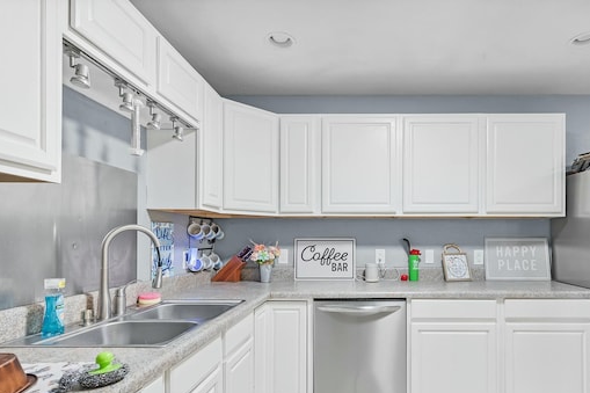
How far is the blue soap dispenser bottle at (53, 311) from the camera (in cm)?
142.2
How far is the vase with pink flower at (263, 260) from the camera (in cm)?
289.6
